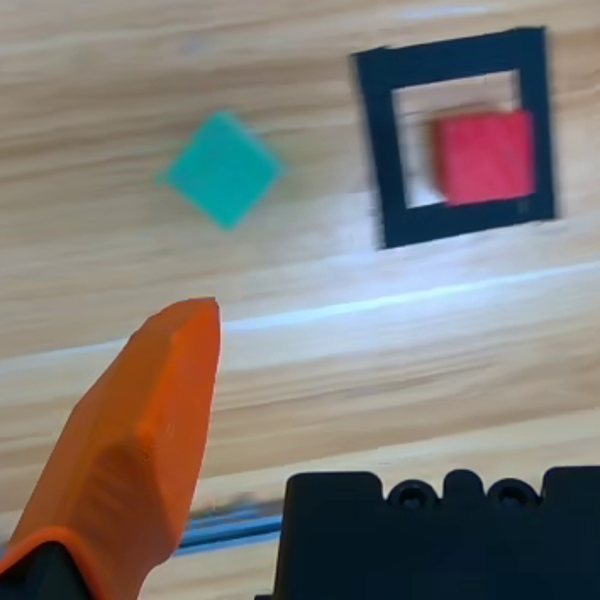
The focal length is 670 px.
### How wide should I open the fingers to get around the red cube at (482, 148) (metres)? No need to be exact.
~0.05 m

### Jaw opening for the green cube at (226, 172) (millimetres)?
~39 mm

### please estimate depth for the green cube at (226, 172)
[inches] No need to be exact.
~12 in

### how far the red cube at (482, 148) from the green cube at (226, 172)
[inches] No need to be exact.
~5 in

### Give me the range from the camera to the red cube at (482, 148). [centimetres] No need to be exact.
~32 cm

